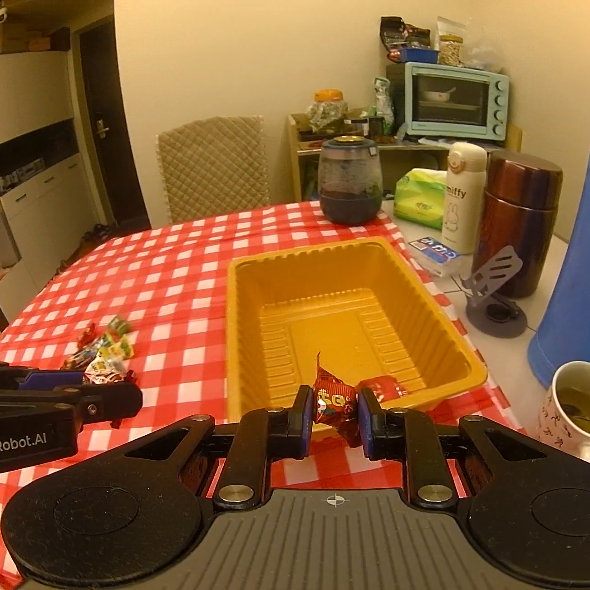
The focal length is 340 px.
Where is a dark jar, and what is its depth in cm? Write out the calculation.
Location: (350, 182)
Endpoints: (317, 180), (382, 180)
Size in pixels = 382 - 317 = 65 px
Actual size ≈ 12.1 cm
Depth = focal length * actual size / size in pixels = 340 * 12.1 / 65 = 63.3 cm
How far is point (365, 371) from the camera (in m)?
0.356
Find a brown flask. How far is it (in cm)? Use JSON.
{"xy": [518, 218], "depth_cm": 38.2}
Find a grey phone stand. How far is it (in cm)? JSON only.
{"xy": [496, 324], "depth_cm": 40.1}
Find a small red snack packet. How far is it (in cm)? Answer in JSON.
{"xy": [334, 400], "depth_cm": 13.1}
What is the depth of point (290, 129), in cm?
99.7
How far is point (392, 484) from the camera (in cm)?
25.5
